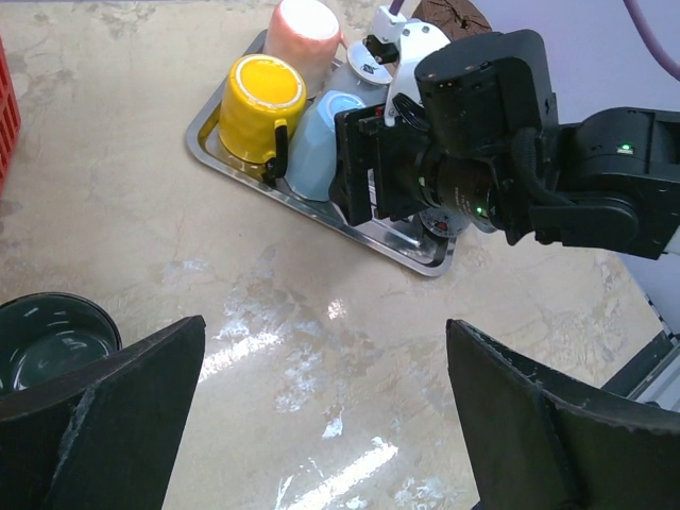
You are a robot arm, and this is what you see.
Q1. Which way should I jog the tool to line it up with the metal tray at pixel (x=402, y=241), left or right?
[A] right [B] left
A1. [A] right

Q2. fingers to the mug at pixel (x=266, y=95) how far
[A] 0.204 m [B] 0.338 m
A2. [B] 0.338 m

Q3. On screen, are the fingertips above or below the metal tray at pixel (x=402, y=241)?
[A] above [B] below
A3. [B] below

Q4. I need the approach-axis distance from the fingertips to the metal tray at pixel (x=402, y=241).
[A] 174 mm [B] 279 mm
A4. [B] 279 mm

